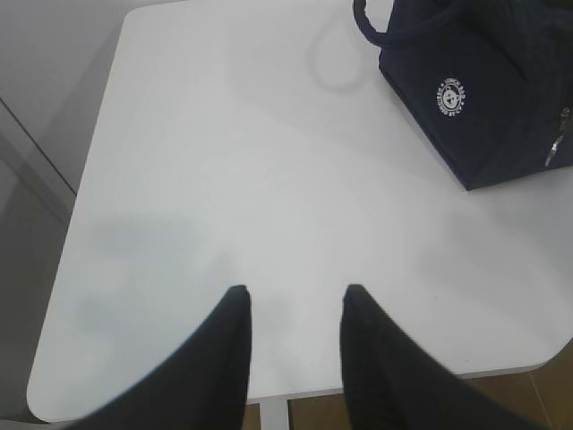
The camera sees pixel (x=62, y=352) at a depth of 0.384 metres.
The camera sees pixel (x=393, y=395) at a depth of 0.070 metres.
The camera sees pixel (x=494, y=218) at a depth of 0.404 metres.
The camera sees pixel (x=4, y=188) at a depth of 0.764 metres.
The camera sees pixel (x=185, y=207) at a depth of 0.465 metres.
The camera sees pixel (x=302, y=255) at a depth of 0.409 metres.
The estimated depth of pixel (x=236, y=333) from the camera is 0.093 metres.
